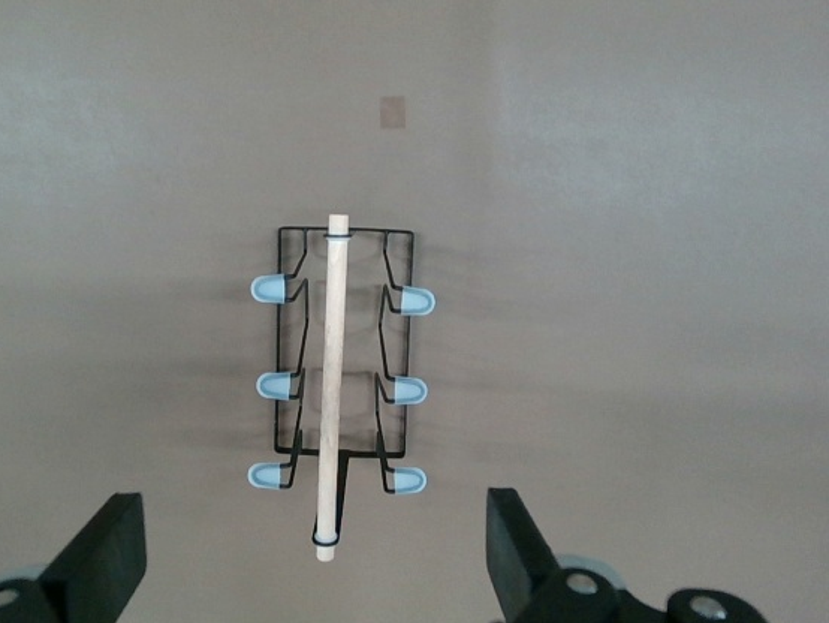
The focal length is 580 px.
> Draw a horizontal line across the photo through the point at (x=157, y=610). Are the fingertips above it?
Yes.
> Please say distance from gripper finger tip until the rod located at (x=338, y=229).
25.3 cm, roughly.
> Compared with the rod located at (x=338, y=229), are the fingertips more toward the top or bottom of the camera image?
The fingertips are nearer the bottom of the camera image than the rod located at (x=338, y=229).
